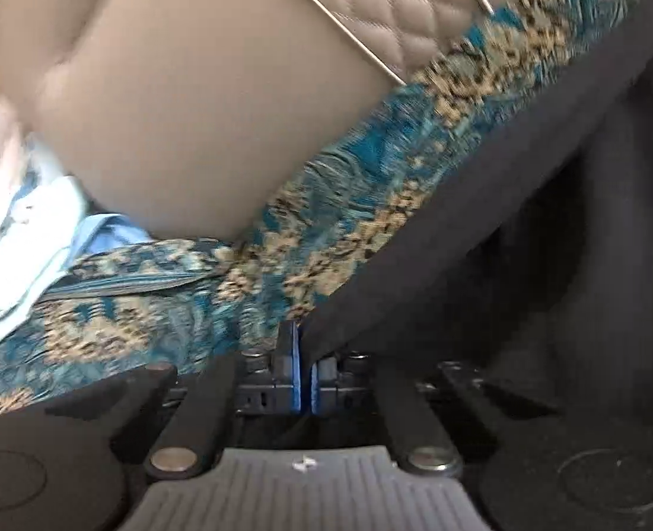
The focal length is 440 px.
Depth-wise, which is further back, the point at x=391, y=37 or the point at x=85, y=201?
A) the point at x=391, y=37
B) the point at x=85, y=201
Answer: B) the point at x=85, y=201
What is the Euclidean distance between the point at x=342, y=511 and the point at x=354, y=168?
A) 26.0 cm
B) 55.5 cm
C) 118.3 cm
D) 252.4 cm
Answer: A) 26.0 cm
Checking: how far is the point at x=178, y=89 from my camera right now?
A) 32.8 cm
B) 135.8 cm
C) 52.7 cm
D) 84.6 cm
Answer: A) 32.8 cm
